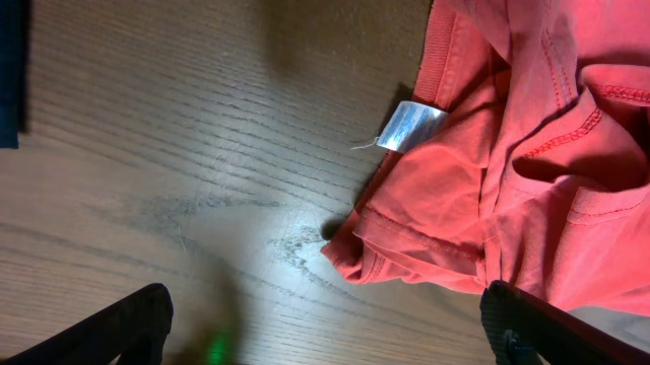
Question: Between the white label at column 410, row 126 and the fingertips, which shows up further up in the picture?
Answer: the white label at column 410, row 126

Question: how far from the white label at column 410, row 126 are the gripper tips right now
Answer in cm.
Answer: 13.3 cm

